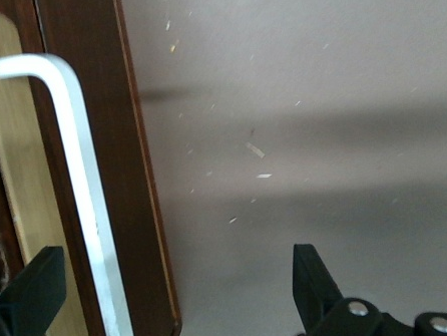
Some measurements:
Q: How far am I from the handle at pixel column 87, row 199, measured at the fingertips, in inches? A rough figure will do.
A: 2
